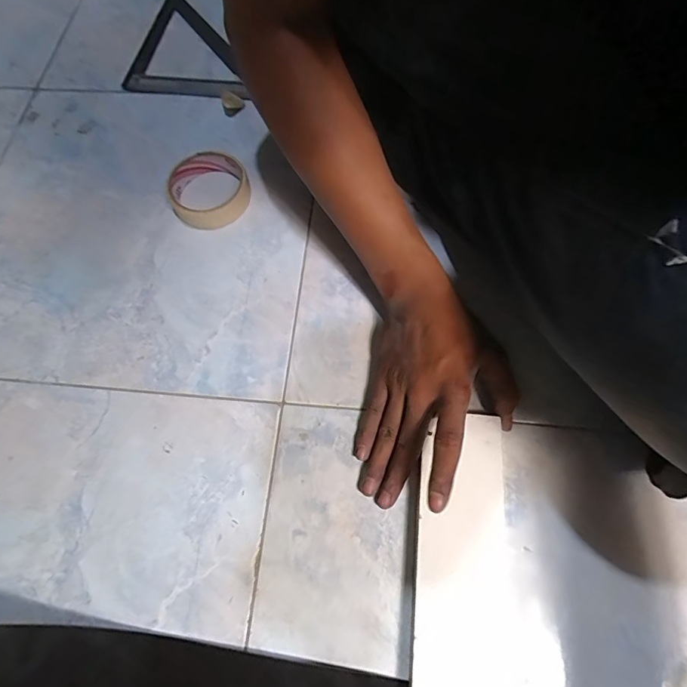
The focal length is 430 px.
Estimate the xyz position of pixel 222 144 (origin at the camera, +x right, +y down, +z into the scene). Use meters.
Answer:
(-0.142, -0.234, 0.497)

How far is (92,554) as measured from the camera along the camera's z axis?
35.3cm

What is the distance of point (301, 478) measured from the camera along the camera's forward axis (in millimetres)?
369

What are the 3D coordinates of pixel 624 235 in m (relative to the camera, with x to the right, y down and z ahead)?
(0.156, -0.060, 0.236)

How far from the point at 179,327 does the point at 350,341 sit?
17.3 cm

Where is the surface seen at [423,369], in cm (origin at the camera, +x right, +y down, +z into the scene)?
(6.6, 2.1, 34.9)

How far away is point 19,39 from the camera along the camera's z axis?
0.634 metres

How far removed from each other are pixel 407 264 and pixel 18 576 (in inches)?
16.19

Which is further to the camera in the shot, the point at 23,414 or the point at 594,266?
the point at 23,414

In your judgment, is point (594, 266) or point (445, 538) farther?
point (445, 538)

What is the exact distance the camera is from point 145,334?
0.425 metres

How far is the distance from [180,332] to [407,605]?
31.5 cm

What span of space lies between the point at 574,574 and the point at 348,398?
22.6 cm

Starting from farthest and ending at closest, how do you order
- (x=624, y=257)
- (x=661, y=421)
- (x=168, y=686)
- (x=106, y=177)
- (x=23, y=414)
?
(x=106, y=177) → (x=23, y=414) → (x=168, y=686) → (x=624, y=257) → (x=661, y=421)

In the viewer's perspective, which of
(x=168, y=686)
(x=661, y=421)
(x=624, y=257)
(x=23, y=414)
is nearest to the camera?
(x=661, y=421)

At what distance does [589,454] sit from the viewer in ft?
1.205

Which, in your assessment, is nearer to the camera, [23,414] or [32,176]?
[23,414]

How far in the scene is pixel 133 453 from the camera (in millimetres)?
383

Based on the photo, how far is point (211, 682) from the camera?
12.53 inches

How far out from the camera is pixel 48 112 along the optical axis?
0.565 meters

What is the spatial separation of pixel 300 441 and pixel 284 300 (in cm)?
14.4

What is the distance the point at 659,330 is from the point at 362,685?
310mm

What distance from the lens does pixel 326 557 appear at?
1.132 feet
